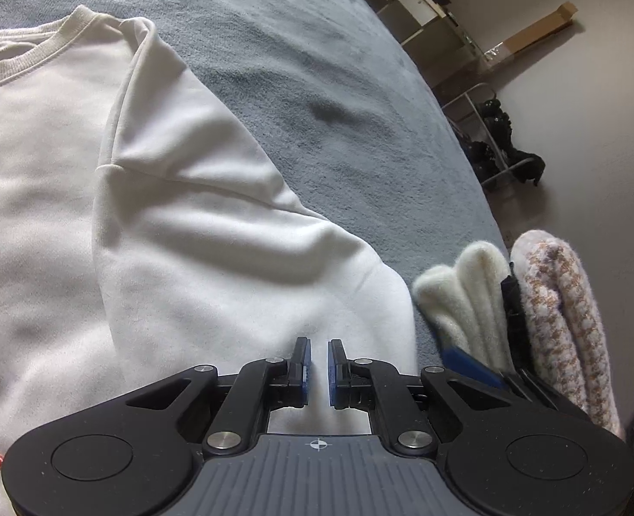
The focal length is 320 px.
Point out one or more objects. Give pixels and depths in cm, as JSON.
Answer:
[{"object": "white cotton sweatshirt", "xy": [180, 227], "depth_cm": 14.6}]

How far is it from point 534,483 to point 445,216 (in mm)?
362

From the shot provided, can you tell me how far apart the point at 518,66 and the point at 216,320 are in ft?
5.708

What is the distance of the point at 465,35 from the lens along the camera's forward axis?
1134 millimetres

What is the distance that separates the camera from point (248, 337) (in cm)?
14.7

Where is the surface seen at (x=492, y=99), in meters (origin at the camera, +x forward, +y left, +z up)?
(1.181, -0.784, 0.725)

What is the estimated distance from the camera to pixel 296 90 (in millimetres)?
261

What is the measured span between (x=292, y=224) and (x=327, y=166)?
0.087 meters

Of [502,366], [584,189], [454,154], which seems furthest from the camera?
[584,189]

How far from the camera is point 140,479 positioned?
0.143ft

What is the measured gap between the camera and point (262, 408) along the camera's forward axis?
0.077m

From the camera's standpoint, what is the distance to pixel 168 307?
0.419ft

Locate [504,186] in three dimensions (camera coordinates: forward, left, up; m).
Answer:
(1.250, -0.830, 0.327)

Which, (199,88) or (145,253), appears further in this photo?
(199,88)

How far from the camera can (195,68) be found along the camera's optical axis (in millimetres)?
198

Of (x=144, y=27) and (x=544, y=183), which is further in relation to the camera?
(x=544, y=183)

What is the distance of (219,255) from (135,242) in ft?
0.141

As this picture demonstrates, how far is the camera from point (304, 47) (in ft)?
1.018
